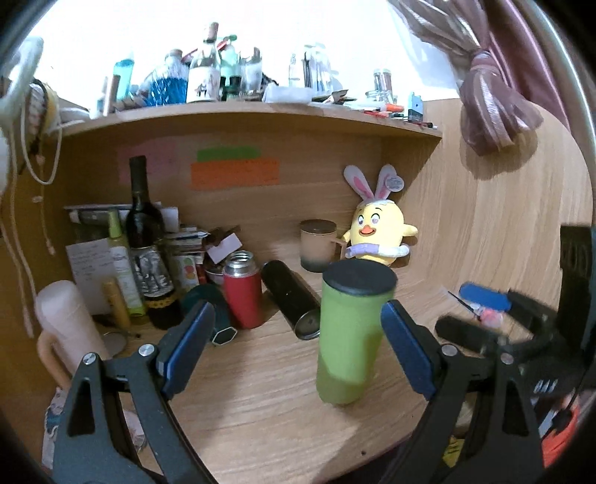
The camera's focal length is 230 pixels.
From the camera's view, which side of the wine bottle at pixel (143, 238) faces away from the black flask at pixel (291, 298), right or left, so a sideways reach there won't hit the black flask at pixel (291, 298)?
Left
After flipping this image so top swaps with bottom, is the wine bottle at pixel (143, 238) on the right or left?
Left
A person faces the camera. To push the tall green cup toward the red flask at pixel (242, 293), which way should they slide it, their right or left?
Right
Suppose the tall green cup gets carried past the red flask at pixel (242, 293) to its far side. Would it go right or left across the image?
Left
If the wine bottle at pixel (143, 238) and the lidded mug swapped places, would the wine bottle at pixel (143, 238) end up farther from the camera than it is now?
Yes
In pixel coordinates where y counts downward from the top row, which of the tall green cup or the lidded mug has the larger y value?
The tall green cup
